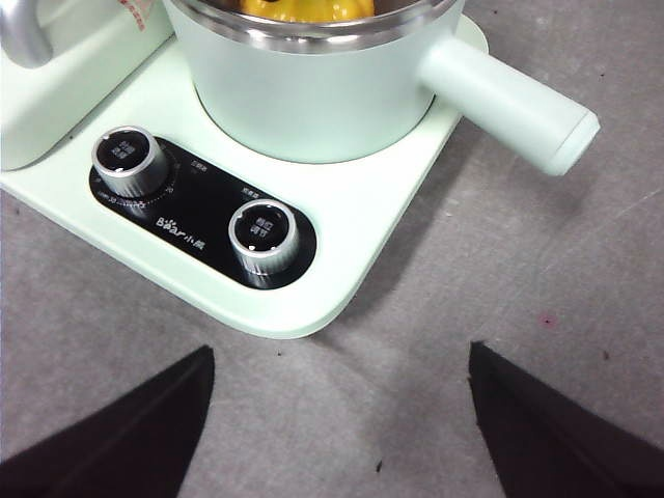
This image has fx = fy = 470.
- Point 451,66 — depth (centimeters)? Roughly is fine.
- 22 cm
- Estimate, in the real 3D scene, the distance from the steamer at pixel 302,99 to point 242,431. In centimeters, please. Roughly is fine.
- 18 cm
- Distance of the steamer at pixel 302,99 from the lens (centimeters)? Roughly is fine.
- 22 cm
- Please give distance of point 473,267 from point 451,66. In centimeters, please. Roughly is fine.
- 13 cm
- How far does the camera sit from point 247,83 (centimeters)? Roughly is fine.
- 22 cm
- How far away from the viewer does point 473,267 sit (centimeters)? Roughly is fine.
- 30 cm
